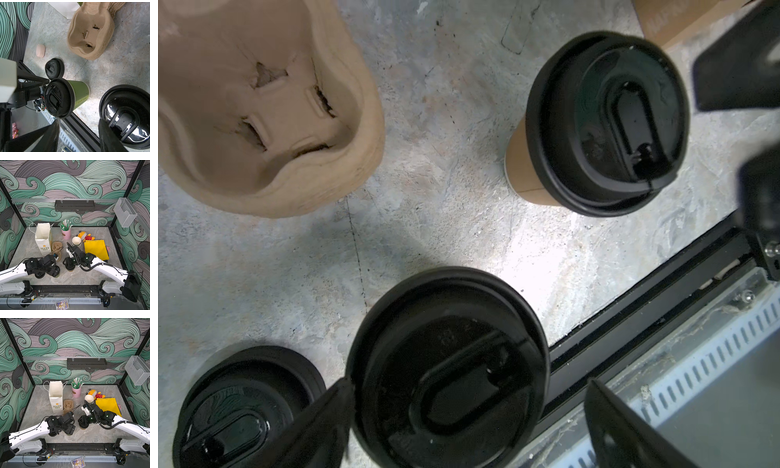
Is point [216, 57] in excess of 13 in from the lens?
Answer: nope
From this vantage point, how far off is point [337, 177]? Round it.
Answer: roughly 5 in
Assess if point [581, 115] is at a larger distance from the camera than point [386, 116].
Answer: nope
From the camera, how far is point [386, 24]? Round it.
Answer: roughly 8 in
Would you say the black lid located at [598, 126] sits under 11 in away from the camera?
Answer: yep
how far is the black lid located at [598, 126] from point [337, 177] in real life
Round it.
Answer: roughly 5 in
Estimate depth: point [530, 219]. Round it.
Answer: roughly 9 in
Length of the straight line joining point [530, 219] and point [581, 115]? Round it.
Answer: roughly 5 in
